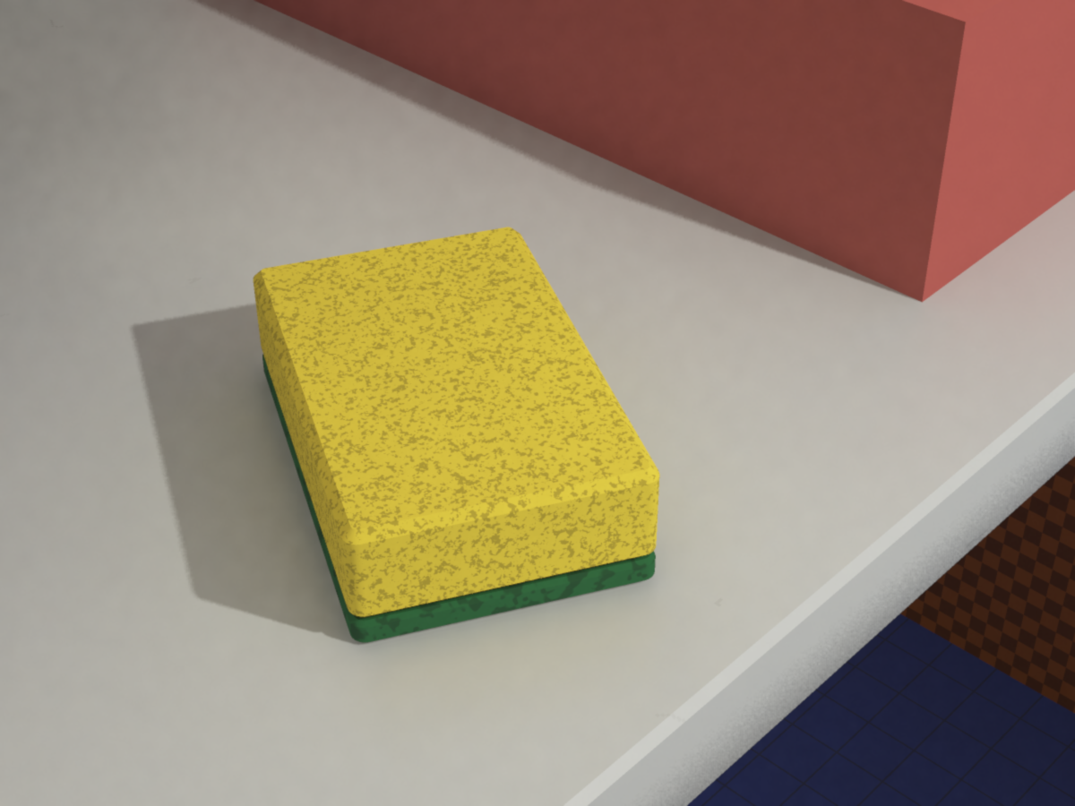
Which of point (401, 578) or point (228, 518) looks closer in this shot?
point (401, 578)

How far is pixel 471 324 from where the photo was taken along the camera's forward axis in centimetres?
38.0

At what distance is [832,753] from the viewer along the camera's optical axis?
1239 millimetres

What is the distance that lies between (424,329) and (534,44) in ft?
0.472

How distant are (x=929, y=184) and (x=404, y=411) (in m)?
0.146

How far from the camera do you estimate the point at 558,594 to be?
0.351 m

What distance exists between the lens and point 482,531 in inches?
13.17

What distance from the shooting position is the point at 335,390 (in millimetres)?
361

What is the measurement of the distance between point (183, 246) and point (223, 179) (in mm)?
35

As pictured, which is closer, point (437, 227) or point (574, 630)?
point (574, 630)

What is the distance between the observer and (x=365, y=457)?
34.4 centimetres

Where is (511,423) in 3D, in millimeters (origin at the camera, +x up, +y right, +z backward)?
(-4, -5, -353)

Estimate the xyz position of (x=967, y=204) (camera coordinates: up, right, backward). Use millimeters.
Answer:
(49, 106, -433)

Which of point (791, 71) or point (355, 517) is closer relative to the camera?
point (355, 517)

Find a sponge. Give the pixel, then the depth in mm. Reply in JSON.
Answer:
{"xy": [451, 433], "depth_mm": 350}

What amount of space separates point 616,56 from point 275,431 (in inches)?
5.84

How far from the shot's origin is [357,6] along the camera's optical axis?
54.1 cm

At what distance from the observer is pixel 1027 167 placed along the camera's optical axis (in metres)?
0.450
